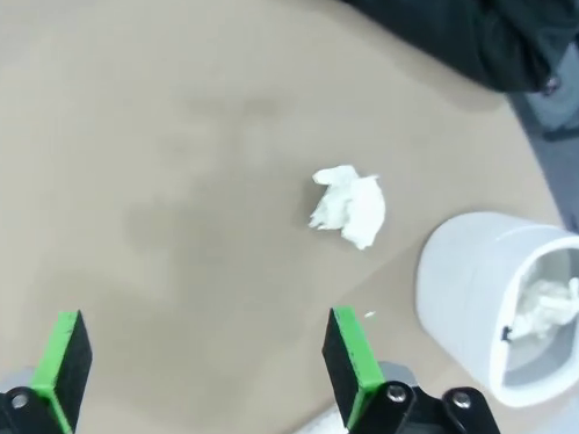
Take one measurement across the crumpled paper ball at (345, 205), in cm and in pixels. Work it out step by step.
True span ≈ 5.3 cm
Opposite edges: (336, 230), (358, 173)
Span in the image = sqrt((358 - 336)^2 + (230 - 173)^2) = 61 px
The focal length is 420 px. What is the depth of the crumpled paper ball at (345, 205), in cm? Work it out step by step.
Depth = focal length * true span / span in the image = 420 * 5.3 / 61 = 36.5 cm
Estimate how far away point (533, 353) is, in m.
0.298
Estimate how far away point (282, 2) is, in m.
0.329
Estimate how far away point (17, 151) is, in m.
0.337
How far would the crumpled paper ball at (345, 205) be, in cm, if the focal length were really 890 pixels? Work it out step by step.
Depth = focal length * true span / span in the image = 890 * 5.3 / 61 = 77.3 cm
